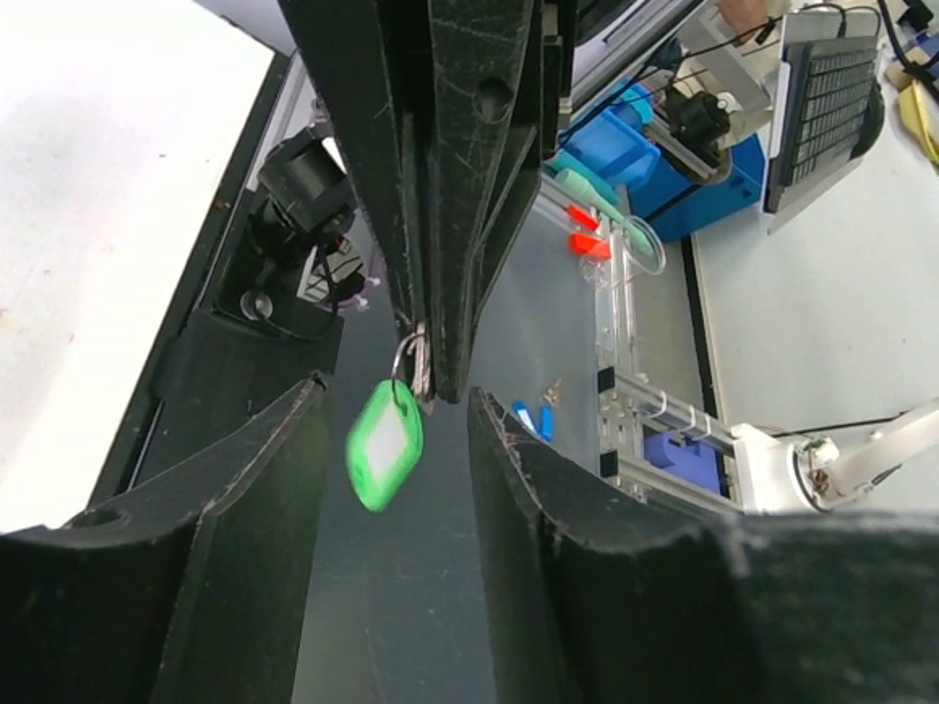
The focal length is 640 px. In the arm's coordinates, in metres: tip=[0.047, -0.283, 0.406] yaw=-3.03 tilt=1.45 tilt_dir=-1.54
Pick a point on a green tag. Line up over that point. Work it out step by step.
Green tag: at (385, 437)
Where the gripper would land: (81, 589)
Offset right in the image ≈ 0.005 m
Offset up in the image ≈ -0.005 m (as if seen from straight overhead; perspective puts the point's pixel above the landing spot)
Image right, in the arm's axes = (cos(yaw), sin(yaw)) = (cos(-3.03), sin(-3.03)) = (-0.994, -0.111)
Image up, in the arm's axes = (-sin(yaw), cos(yaw)) = (0.111, -0.994)
Move = offset right × image right + offset up × image up = 0.005 × (-0.994, -0.111) + (-0.005) × (0.111, -0.994) = (-0.006, 0.004) m
Goal = tip + move = (0.047, -0.283) + (-0.006, 0.004) = (0.041, -0.279) m
Distance to move = √((-0.006)² + 0.004²) = 0.007 m
Lined up before the move (within 0.02 m)? 0.007 < 0.02, so yes
